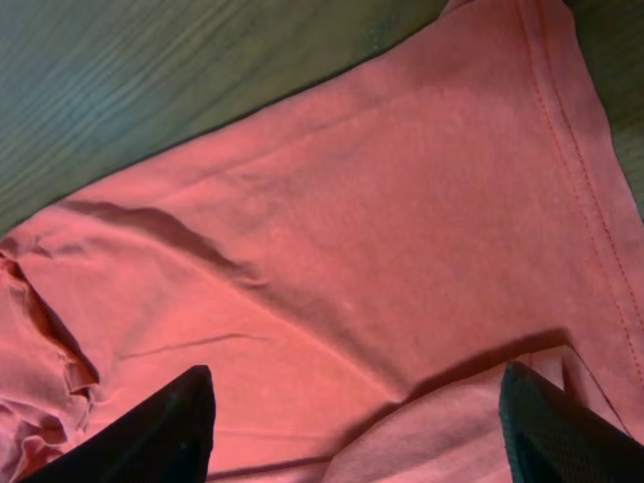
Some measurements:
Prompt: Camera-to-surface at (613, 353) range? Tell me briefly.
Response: Around 16.3 cm.

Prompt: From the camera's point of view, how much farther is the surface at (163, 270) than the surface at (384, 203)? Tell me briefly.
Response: Approximately 8.4 cm.

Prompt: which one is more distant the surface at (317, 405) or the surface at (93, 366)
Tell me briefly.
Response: Farther: the surface at (93, 366)

